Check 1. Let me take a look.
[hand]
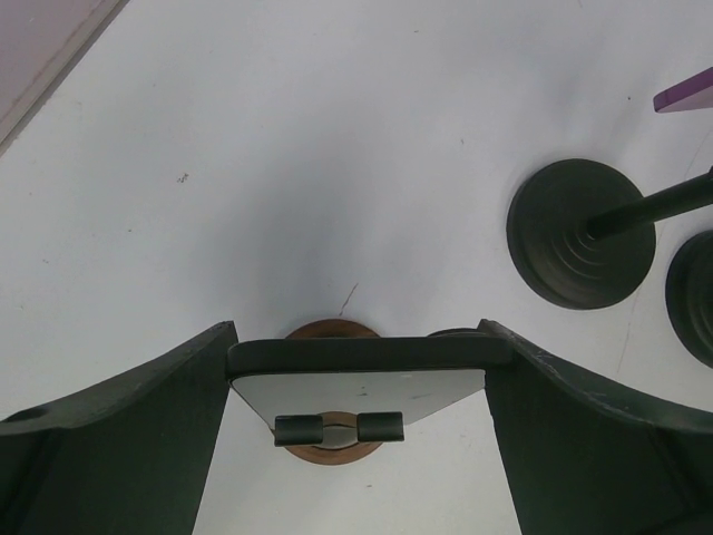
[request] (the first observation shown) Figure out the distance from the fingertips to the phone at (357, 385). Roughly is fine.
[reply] about 4 cm
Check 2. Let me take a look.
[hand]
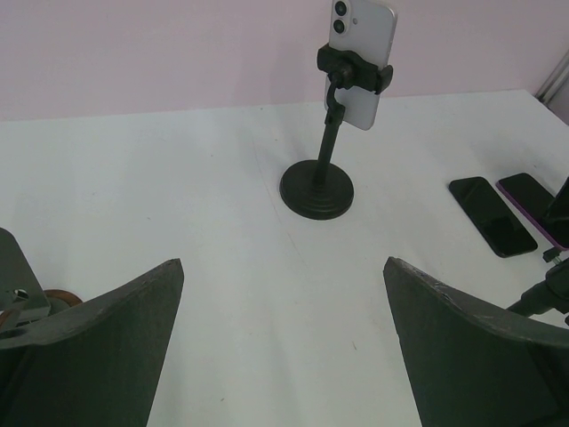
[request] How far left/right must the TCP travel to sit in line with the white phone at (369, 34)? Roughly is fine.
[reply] right 9 cm
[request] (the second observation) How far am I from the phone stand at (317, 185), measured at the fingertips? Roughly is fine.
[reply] about 38 cm
